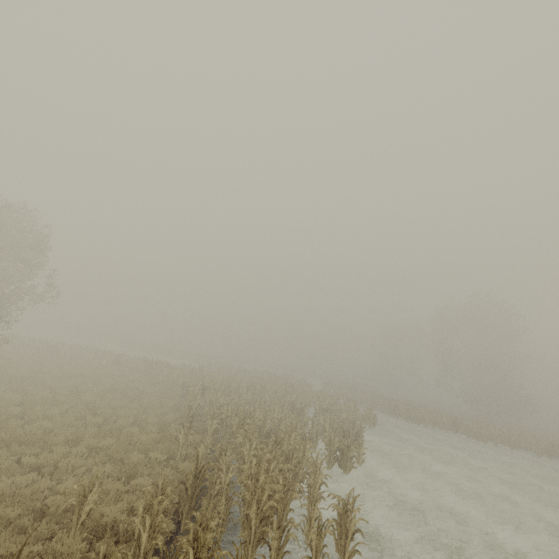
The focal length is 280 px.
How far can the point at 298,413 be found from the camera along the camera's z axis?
18812 mm

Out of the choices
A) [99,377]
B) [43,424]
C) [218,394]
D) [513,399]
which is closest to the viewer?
[43,424]

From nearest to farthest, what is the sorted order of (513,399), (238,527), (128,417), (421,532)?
(238,527) → (421,532) → (128,417) → (513,399)

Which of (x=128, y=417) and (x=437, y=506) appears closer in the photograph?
(x=437, y=506)

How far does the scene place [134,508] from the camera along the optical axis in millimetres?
7742

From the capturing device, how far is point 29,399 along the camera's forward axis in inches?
546

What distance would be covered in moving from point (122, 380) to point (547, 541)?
26.1 meters

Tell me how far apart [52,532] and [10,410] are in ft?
27.7

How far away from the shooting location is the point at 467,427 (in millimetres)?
28047

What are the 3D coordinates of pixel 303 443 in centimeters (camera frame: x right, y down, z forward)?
(100, 685, 1169)

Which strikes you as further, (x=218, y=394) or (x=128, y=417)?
(x=218, y=394)

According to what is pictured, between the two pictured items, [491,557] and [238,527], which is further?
[491,557]

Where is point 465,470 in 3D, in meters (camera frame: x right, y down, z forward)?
(11.87, 12.15, 17.80)

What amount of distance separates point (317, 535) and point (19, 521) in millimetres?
6736

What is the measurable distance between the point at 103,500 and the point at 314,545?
559cm

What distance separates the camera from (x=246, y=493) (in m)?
7.23

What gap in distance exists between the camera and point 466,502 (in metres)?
13.1

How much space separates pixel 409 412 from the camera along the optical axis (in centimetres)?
3167

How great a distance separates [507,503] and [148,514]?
56.8ft

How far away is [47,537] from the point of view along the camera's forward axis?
250 inches

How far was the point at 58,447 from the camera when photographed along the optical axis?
31.1ft

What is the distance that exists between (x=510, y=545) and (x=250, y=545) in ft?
33.4

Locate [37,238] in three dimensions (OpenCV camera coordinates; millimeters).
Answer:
(-19810, -3391, 22844)
